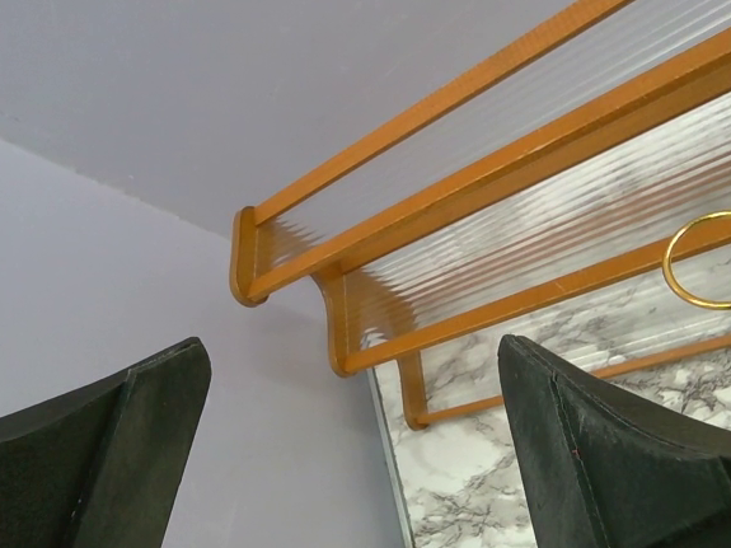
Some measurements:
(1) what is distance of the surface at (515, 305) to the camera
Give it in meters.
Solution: Around 0.438m
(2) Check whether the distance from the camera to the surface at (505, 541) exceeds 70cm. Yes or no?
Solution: No
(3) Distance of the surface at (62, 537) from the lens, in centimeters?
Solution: Around 7.9cm
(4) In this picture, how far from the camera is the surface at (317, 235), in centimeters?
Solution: Around 49.4cm
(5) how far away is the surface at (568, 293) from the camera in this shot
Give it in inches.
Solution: Around 16.2in
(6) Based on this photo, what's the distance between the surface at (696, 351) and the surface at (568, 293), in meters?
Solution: Around 0.157m
